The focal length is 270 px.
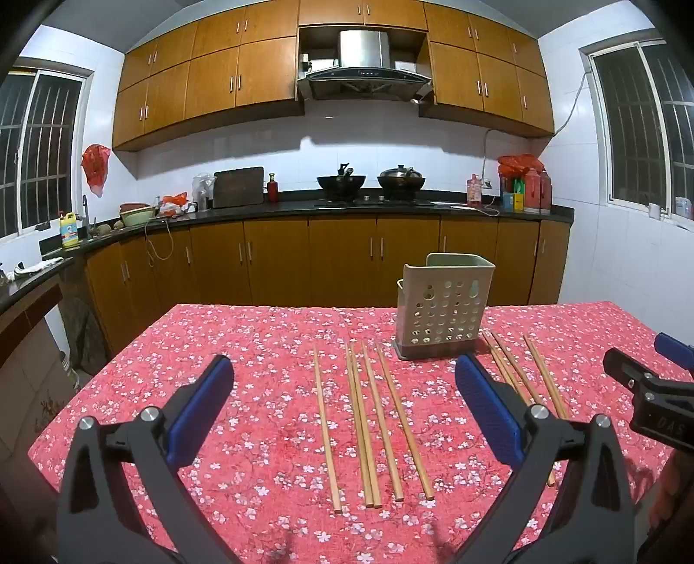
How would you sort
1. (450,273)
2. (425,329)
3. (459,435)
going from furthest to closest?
(425,329) > (450,273) > (459,435)

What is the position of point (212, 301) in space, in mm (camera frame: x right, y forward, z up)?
(-868, 1584, -121)

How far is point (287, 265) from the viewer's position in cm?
152.2

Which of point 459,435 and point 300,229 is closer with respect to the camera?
point 459,435

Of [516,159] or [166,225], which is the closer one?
[166,225]

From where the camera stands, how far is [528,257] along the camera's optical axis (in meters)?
1.539

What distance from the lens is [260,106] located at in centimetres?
144.5

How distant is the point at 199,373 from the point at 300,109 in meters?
1.868

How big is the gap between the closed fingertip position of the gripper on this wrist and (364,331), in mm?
328

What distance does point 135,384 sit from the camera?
0.279m

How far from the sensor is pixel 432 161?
1.863 metres

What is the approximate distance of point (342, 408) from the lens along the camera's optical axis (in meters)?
0.287

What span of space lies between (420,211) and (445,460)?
1401mm

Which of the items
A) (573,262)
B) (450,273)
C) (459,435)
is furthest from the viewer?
(573,262)

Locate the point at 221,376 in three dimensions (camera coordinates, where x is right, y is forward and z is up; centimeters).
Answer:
(-4.8, 9.0, -3.6)

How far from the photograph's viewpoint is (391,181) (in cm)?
161.0

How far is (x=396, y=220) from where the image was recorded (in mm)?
1451

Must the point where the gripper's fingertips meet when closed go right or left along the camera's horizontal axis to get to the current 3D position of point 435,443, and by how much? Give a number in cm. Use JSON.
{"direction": "right", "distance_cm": 9.3}

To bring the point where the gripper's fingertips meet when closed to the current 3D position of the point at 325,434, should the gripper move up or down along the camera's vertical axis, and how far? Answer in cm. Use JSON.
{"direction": "down", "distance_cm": 12.1}

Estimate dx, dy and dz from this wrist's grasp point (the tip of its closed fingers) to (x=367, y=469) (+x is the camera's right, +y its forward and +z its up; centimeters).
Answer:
(2.0, 7.4, -13.9)

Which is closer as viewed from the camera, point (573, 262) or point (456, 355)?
point (456, 355)

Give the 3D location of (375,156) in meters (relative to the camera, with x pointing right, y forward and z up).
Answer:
(0.222, 1.849, 0.957)

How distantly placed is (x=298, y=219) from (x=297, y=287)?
0.406 metres

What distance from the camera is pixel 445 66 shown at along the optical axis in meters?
1.285

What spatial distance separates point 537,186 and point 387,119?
1.273 m

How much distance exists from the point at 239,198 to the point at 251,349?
176.2 centimetres

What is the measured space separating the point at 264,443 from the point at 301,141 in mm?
2012
